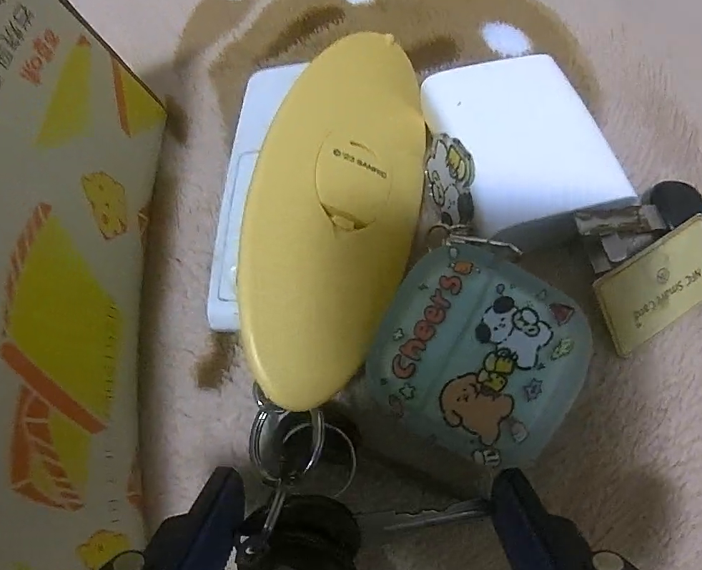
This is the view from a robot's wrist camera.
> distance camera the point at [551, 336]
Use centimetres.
Looks like 10.2 cm.
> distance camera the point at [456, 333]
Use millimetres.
108 mm, roughly.
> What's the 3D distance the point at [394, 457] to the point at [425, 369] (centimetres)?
I'd say 3.4 cm.
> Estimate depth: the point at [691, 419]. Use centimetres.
Roughly 10.4 cm.
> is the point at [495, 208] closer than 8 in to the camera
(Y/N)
Y
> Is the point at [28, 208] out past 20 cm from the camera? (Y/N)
N
